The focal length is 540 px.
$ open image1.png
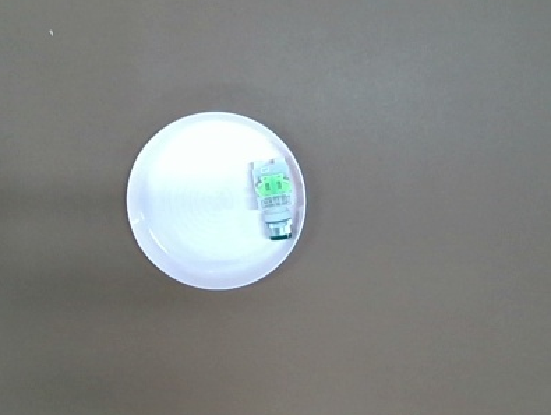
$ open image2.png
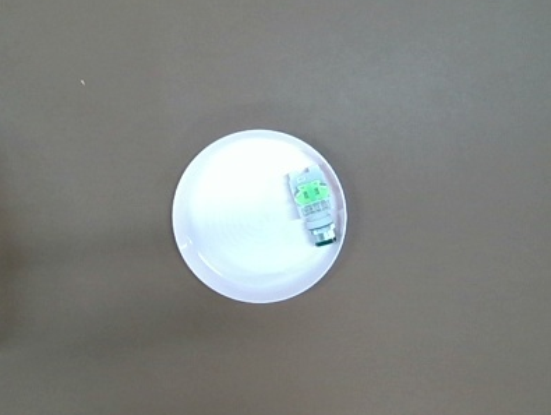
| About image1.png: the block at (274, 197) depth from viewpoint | 545 millimetres |
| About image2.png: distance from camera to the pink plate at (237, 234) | 588 millimetres |
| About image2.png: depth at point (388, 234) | 589 millimetres |
